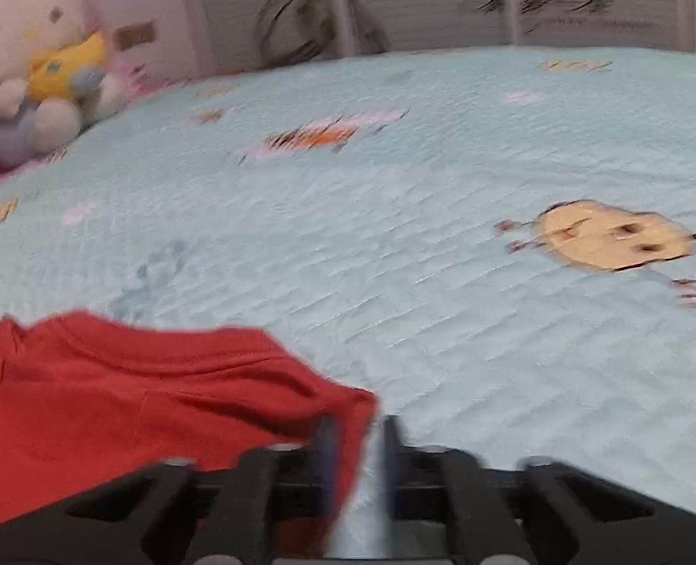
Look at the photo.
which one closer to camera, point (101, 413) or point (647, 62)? Point (101, 413).
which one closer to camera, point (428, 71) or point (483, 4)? Point (428, 71).
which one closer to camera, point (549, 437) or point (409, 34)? Point (549, 437).
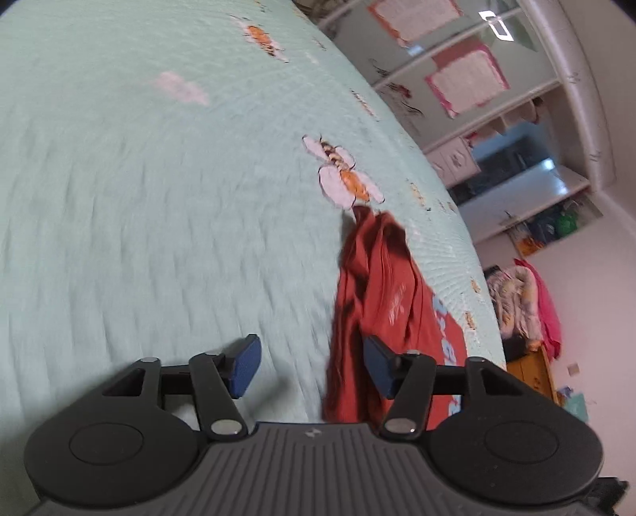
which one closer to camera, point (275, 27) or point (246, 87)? Point (246, 87).
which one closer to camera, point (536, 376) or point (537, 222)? Point (536, 376).
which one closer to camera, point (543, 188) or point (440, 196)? Point (440, 196).
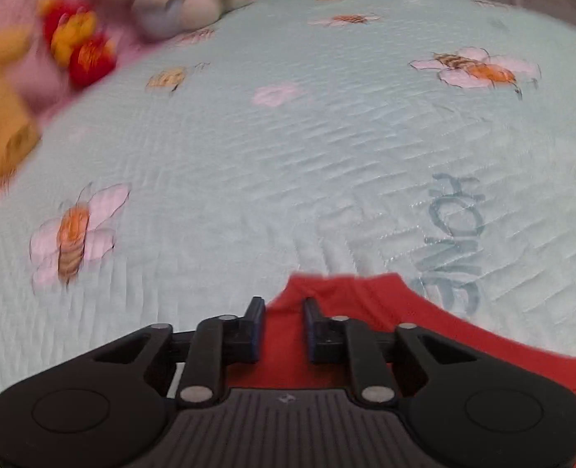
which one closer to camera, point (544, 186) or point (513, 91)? Point (544, 186).
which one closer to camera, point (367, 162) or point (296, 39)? Point (367, 162).
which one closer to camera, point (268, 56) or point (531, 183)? Point (531, 183).
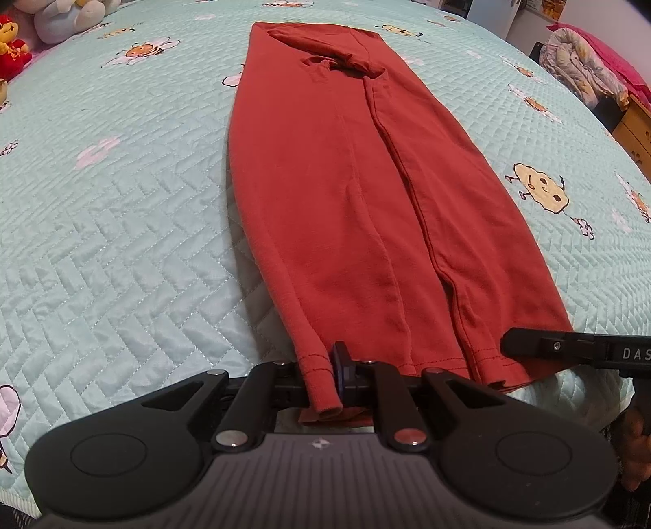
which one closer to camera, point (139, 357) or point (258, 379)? Point (258, 379).
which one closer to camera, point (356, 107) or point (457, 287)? Point (457, 287).
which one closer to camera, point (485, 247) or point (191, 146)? Point (485, 247).
